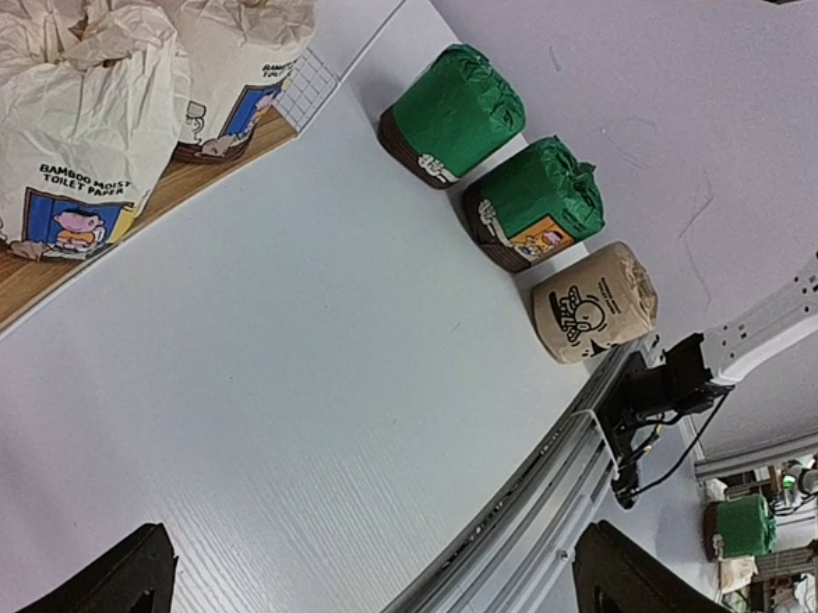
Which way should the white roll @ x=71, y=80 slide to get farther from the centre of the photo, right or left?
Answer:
left
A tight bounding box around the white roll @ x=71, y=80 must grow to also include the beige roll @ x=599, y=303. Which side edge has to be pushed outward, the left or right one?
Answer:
right
